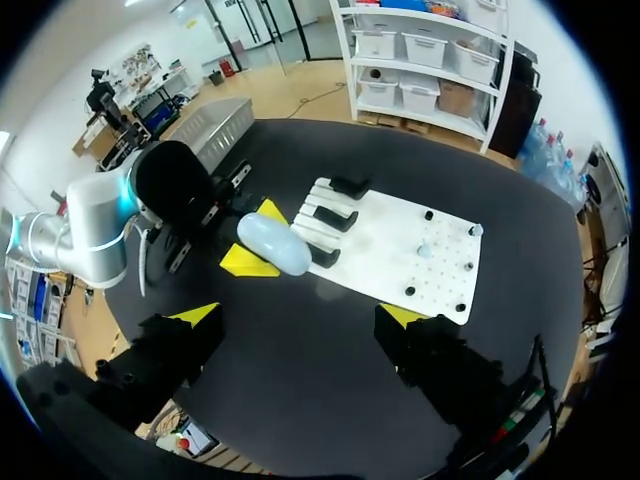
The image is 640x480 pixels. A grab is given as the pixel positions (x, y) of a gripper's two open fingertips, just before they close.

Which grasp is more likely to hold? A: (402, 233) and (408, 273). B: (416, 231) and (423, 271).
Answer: B

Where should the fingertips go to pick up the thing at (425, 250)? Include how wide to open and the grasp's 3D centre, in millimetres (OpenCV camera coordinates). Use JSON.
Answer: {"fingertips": [[422, 238], [427, 262]], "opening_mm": 36, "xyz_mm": [163, 23, 261]}

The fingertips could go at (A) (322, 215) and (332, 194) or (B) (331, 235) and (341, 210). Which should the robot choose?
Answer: B

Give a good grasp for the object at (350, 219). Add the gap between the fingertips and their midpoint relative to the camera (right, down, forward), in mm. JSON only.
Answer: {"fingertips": [[330, 234], [341, 211]], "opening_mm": 41, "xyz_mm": [42, -16, 306]}

